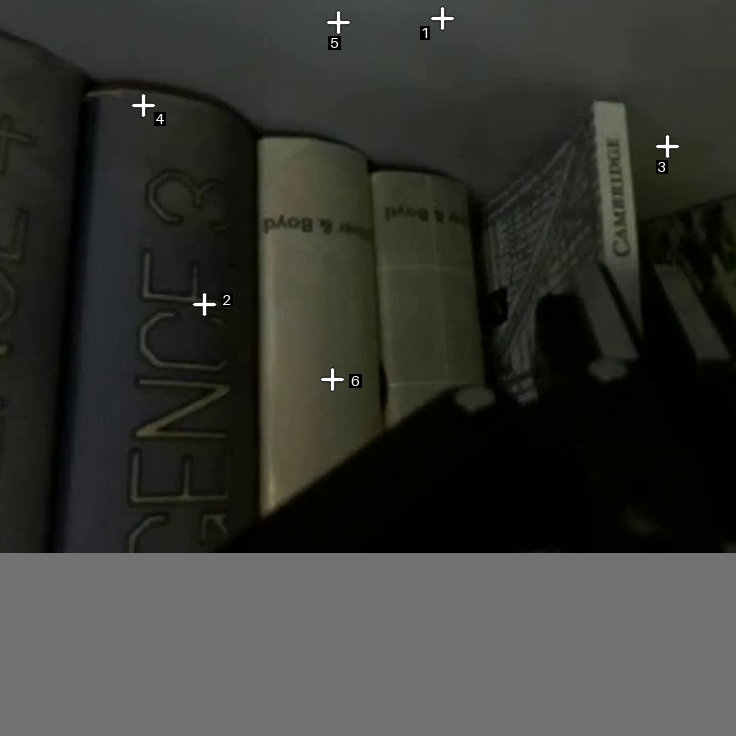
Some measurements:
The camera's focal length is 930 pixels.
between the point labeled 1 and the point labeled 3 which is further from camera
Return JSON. {"value": "point labeled 3"}
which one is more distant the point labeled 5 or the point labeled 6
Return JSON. {"value": "point labeled 6"}
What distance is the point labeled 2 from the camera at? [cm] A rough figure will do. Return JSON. {"value_cm": 17}
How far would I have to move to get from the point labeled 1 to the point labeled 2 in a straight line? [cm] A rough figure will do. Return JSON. {"value_cm": 7}
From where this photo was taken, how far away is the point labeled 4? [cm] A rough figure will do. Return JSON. {"value_cm": 18}
